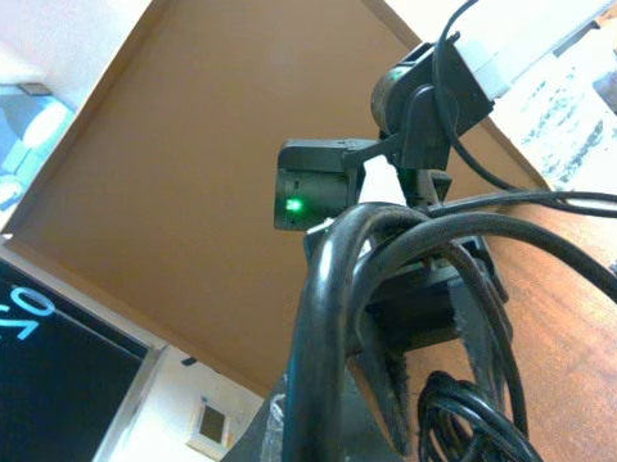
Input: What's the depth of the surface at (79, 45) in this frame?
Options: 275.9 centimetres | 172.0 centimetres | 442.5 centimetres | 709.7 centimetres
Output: 172.0 centimetres
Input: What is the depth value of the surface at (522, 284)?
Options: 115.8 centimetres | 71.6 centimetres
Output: 71.6 centimetres
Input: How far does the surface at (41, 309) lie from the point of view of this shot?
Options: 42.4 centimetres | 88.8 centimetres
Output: 88.8 centimetres
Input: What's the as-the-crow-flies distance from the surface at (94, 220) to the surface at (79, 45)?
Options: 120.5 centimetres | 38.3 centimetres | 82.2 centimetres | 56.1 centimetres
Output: 120.5 centimetres
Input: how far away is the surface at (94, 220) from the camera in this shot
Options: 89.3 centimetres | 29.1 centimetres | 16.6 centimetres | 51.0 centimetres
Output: 89.3 centimetres
